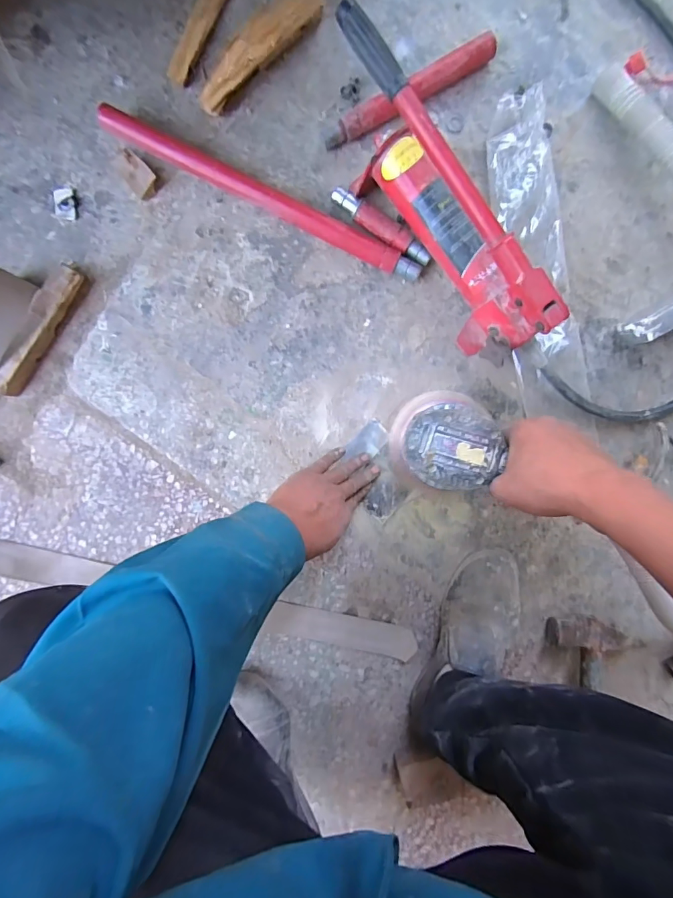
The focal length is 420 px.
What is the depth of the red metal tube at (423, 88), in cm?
54.0
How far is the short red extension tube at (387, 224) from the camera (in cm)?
55.8
